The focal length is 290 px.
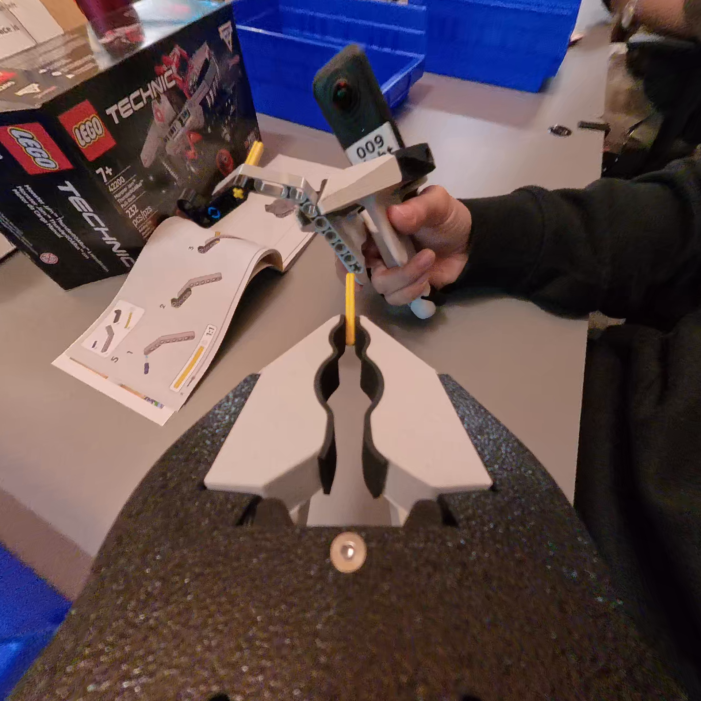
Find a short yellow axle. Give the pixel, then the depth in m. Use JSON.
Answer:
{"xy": [253, 153], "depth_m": 0.143}

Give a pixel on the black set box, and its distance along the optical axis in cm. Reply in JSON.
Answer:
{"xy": [113, 159], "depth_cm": 24.3}

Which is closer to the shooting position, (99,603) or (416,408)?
(99,603)

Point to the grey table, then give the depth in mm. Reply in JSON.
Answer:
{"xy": [474, 159], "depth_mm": 424}

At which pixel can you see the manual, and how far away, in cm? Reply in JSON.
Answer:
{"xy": [167, 314], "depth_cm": 26.9}

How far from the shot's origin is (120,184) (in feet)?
0.834

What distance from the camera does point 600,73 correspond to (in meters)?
0.592

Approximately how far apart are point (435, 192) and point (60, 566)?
33.5 centimetres

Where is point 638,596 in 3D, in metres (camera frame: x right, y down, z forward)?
(0.182, 0.156, 0.186)

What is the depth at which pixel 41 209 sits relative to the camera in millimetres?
238

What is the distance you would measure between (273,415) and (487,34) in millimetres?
762

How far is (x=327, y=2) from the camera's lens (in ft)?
1.616

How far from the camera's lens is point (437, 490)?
0.209 ft

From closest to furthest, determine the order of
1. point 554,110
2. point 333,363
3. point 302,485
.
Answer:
point 302,485 < point 333,363 < point 554,110

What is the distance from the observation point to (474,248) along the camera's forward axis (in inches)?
9.98

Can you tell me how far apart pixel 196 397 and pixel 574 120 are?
695 mm

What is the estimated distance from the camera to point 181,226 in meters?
0.295

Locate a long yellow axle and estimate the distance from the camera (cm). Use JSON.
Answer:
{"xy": [349, 303], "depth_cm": 14.3}

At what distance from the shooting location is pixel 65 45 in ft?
0.809

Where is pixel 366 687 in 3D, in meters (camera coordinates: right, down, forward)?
(0.002, 0.043, 0.037)

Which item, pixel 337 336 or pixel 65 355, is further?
pixel 65 355

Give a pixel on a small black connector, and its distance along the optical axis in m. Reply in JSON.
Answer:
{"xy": [205, 209], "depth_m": 0.124}

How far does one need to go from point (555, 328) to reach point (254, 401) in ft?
0.963
